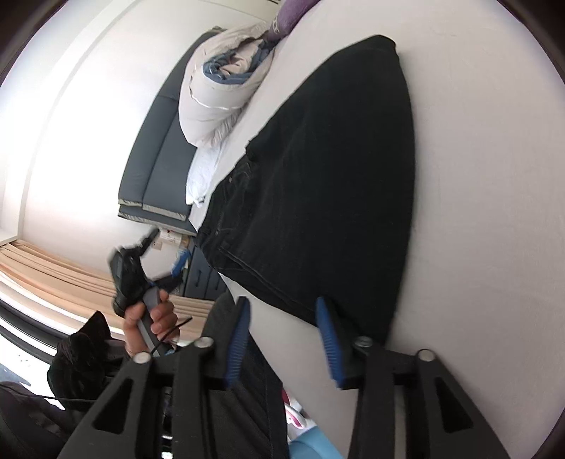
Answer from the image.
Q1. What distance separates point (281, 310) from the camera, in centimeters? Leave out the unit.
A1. 17.0

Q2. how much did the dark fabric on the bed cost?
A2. i can't tell what it cost just from the photo.

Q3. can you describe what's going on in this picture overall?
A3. a wide-angle view shows a bed with a pale sheet and a dark piece of fabric spread out on it, with more bedding bunched up near the padded headboard. a black gripper with ribbed fingers pokes in from the bottom, and off to the left a hand is holding another dark gripper-like device.

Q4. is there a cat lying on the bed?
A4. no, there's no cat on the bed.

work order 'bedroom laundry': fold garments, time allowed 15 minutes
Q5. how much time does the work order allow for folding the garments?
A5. it allows 15 minutes.

